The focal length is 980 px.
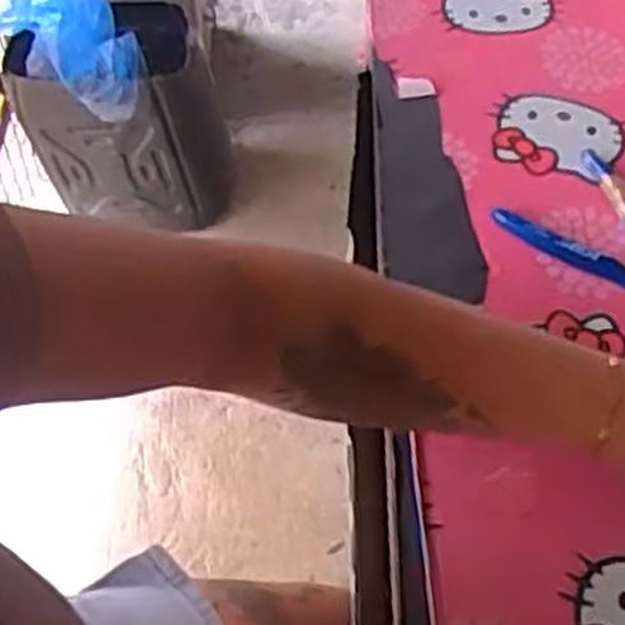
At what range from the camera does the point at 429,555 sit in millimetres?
489

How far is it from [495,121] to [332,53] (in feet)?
5.03

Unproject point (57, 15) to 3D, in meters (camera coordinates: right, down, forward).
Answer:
(-0.386, -0.449, 1.440)

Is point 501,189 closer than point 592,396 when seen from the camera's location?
No

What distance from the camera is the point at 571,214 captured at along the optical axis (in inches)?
23.93

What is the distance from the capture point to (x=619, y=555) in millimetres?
489

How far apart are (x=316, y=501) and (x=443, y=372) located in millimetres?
1051

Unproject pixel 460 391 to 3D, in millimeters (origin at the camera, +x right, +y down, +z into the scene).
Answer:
(67, 35, 453)

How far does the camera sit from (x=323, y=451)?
1493 millimetres

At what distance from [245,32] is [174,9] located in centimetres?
57.2

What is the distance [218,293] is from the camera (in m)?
0.43

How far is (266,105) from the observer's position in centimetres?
193.6

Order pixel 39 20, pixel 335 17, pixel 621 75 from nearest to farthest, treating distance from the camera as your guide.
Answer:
pixel 621 75
pixel 39 20
pixel 335 17

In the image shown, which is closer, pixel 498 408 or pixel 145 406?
pixel 498 408

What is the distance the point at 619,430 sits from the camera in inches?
18.05

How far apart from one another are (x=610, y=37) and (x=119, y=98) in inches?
35.55

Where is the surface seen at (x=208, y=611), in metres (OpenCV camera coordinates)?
(-0.075, 0.213, 0.722)

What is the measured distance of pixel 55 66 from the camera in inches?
57.43

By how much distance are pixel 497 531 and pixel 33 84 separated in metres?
1.21

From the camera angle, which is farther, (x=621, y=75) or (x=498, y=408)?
(x=621, y=75)

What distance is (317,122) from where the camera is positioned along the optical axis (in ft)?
6.32

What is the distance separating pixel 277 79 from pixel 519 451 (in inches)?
61.45

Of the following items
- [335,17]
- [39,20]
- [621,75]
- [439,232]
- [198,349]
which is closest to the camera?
[198,349]
